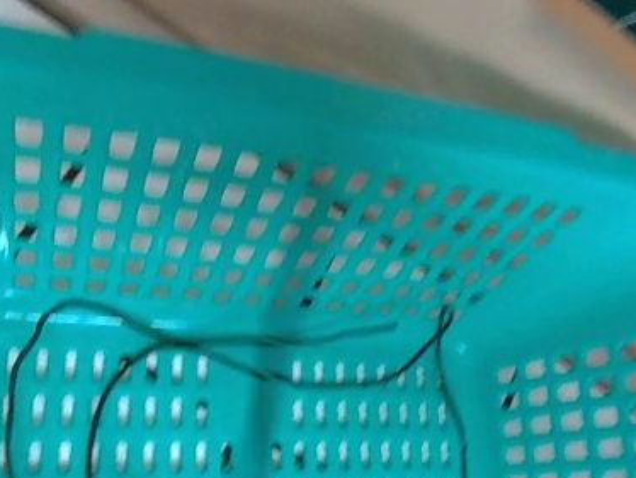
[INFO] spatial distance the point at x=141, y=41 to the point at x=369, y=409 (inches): 6.3
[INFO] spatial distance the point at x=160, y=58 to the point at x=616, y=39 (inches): 5.7
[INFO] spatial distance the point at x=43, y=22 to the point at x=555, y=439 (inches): 9.8
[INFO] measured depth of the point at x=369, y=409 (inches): 10.0
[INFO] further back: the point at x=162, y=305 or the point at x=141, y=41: point at x=162, y=305
